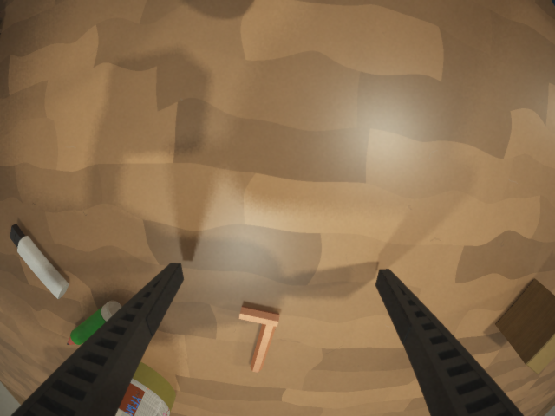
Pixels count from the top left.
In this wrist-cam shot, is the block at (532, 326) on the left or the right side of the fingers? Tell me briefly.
Right, that's it.
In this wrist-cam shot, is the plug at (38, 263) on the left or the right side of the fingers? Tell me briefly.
Left, that's it.
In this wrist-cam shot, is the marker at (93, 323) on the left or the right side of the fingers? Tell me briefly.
Left, that's it.
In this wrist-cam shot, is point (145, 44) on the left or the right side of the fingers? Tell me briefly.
Left, that's it.
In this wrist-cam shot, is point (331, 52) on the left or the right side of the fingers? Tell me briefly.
Right, that's it.
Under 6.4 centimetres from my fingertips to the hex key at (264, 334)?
Yes
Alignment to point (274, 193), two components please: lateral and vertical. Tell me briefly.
It needs 0.2 centimetres to the left and 3.1 centimetres up.
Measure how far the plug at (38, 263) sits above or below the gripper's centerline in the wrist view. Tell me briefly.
Approximately 0.8 centimetres down.
